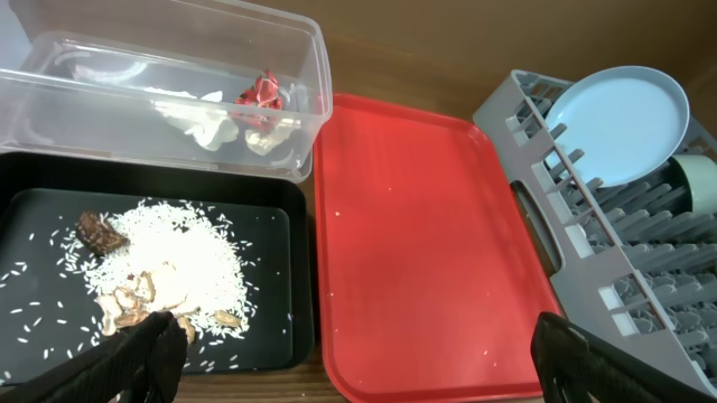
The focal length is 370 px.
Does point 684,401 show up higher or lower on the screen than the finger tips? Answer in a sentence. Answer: In the photo, point 684,401 appears lower than the finger tips.
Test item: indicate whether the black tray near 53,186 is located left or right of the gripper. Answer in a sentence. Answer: Relative to my fingers, the black tray near 53,186 is on my left.
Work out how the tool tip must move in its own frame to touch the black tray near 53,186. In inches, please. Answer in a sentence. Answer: In the tool frame, the offset from the fingertips to the black tray near 53,186 is 11.1 in to the left, 2.3 in down and 9.1 in forward.
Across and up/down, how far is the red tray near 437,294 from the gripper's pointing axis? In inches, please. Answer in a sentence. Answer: The sideways and vertical offset from the gripper's axis to the red tray near 437,294 is 3.5 in to the right and 7.9 in down.
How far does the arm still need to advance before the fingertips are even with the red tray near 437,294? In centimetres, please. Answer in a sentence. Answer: Along the gripper's pointing direction, the red tray near 437,294 lies ahead of the fingertips by 25.1 cm.
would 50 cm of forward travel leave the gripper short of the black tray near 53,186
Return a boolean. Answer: false
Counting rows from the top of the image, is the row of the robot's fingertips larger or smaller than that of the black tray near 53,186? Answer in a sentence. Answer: The row number is larger for the robot's fingertips.
